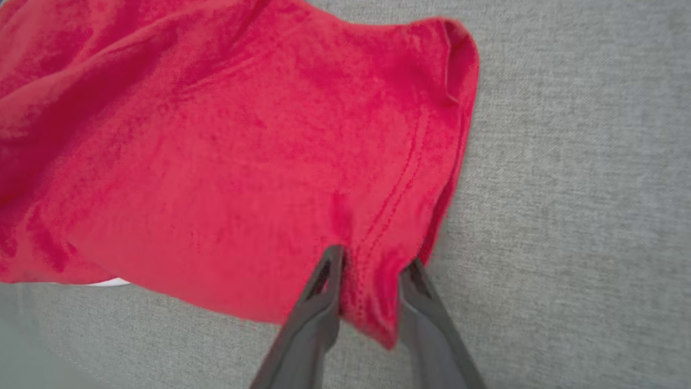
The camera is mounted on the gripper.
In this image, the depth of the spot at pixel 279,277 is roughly 0.120 metres.
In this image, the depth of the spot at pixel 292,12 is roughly 0.149 metres.
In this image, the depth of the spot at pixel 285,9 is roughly 0.151 metres.
